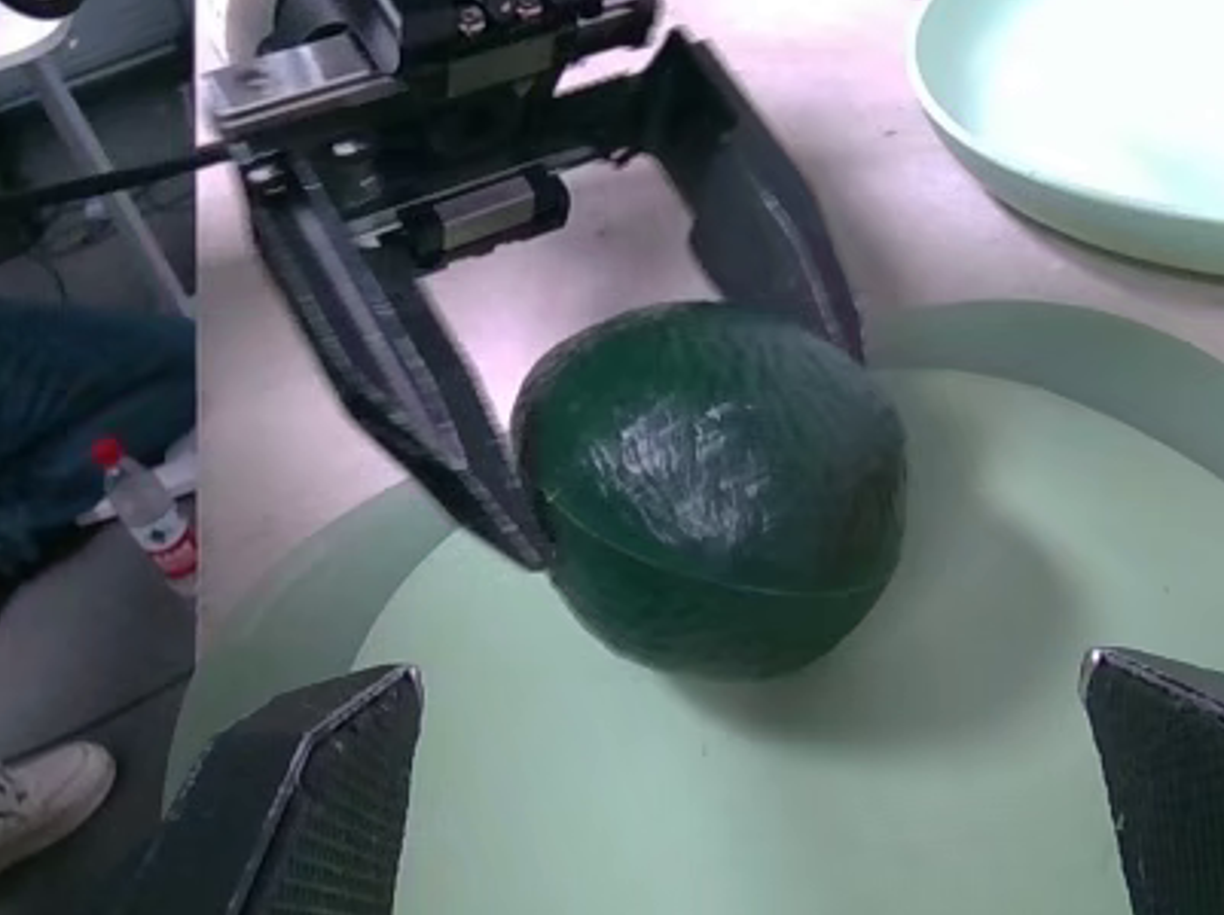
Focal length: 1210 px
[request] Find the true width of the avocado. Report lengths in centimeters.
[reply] 5.6
